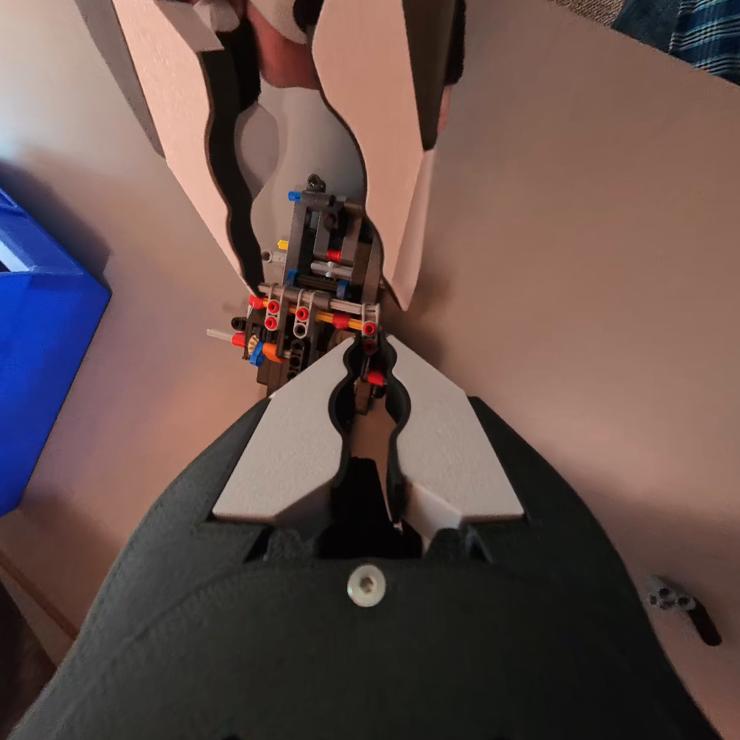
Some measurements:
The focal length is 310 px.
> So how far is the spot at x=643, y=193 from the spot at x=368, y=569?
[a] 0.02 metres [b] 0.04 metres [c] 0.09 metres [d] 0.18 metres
d
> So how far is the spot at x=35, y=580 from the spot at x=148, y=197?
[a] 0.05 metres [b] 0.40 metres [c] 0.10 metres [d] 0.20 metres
b
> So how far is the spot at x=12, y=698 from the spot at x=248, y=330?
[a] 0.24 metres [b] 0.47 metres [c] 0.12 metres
b
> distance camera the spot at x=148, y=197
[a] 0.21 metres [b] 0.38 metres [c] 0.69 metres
a
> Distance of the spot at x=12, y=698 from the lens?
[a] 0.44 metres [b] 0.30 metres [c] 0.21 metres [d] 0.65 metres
b
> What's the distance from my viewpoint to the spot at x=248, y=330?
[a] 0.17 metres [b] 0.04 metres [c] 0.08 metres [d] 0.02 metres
a
